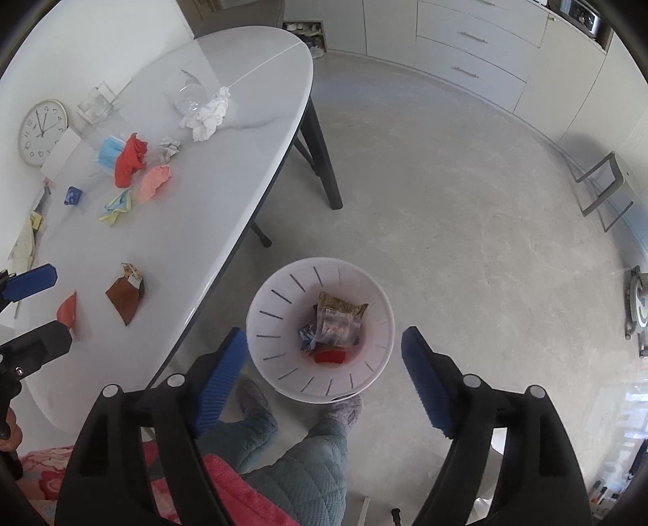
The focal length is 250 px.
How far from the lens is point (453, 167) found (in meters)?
1.041

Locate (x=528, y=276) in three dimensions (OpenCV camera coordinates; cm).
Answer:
(91.5, 4.1, 83.2)

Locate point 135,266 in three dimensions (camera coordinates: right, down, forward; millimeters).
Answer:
(-215, -2, 228)

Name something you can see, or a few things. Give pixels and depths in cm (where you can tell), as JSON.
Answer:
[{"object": "clock", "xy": [42, 131]}, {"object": "dark table leg", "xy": [320, 162], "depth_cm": 76.3}, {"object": "clear plastic wrapper", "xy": [338, 323]}, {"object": "white bin", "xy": [380, 323], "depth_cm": 44.4}]

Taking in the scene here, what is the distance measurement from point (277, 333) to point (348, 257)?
53.7 cm

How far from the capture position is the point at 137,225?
246 millimetres

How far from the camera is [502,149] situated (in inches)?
41.03

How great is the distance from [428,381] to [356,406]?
32.36 inches

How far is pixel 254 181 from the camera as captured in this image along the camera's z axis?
232mm

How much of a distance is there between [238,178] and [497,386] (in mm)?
1085

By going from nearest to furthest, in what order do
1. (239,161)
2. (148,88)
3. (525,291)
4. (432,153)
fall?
(239,161) → (148,88) → (525,291) → (432,153)

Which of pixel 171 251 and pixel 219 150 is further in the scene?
pixel 219 150

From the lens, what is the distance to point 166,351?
194mm

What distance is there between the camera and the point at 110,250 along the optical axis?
0.803ft

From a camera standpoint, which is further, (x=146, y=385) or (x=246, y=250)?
(x=246, y=250)

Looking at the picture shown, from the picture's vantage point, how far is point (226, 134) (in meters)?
0.266

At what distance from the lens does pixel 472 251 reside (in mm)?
909

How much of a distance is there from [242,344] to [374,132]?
1.329 meters
